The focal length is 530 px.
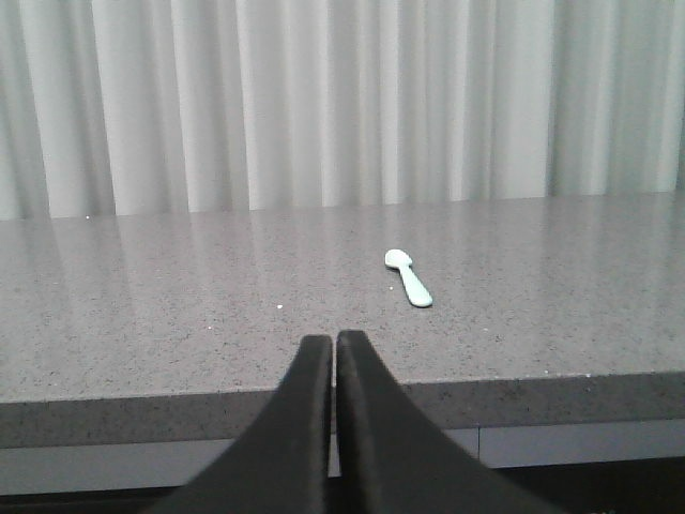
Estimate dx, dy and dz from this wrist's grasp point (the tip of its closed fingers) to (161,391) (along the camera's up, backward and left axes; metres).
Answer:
(-0.085, -0.271, 0.125)

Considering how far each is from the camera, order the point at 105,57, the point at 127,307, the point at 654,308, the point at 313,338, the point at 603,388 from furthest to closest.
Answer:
the point at 105,57 > the point at 127,307 > the point at 654,308 > the point at 603,388 > the point at 313,338

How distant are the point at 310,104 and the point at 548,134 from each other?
44.2cm

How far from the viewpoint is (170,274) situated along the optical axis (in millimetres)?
648

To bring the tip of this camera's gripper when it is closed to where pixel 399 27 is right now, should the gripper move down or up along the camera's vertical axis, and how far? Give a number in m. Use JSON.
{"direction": "up", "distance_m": 0.392}

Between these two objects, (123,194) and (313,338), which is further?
(123,194)

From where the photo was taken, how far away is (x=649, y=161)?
1014 mm

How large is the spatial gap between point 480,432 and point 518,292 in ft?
0.597

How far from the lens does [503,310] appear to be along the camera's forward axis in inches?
19.93

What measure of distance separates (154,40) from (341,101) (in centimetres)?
36.1

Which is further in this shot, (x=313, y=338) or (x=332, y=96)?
(x=332, y=96)

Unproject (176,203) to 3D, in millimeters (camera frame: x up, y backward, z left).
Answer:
(60, -1048, 306)

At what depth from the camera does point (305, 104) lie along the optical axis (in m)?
0.993

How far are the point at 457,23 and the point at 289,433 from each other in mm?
974

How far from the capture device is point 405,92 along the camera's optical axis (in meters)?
0.970

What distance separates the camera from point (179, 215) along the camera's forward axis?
97.4 centimetres

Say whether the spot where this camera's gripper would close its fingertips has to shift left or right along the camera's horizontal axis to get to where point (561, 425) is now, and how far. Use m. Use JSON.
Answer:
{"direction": "right", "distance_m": 0.176}

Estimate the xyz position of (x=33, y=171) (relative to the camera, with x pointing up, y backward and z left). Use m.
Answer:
(0.120, -1.027, 0.572)

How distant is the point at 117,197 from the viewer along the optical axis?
100.1 centimetres

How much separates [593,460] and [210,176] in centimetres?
79.4

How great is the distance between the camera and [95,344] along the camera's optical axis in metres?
0.472

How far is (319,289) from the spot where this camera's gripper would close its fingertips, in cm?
45.6

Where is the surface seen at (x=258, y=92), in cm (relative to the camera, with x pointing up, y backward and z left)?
(25.8, -96.6, 13.2)

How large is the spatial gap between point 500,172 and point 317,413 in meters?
1.013

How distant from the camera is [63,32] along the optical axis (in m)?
0.968

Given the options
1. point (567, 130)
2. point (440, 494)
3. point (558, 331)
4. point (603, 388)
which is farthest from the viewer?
point (567, 130)

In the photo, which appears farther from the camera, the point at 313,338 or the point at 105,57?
the point at 105,57
